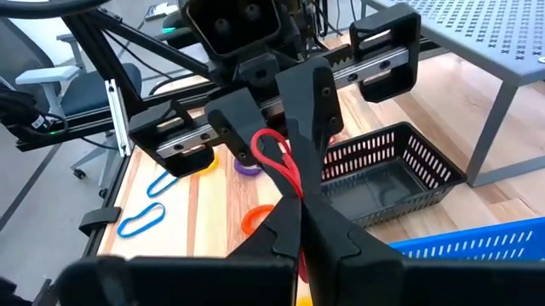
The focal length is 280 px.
Verify: point <100, 58> has smaller depth from the camera than point <201, 198>. No
camera to point <211, 216> distance pls
Tell me briefly. About 384 millimetres from the camera.
Does point <429, 62> or point <347, 62> sit farther from the camera? Tell me briefly. Point <429, 62> is the farther one.
Could you estimate how far point <47, 138> is from the camera? Tell me briefly. Roughly 608 millimetres.
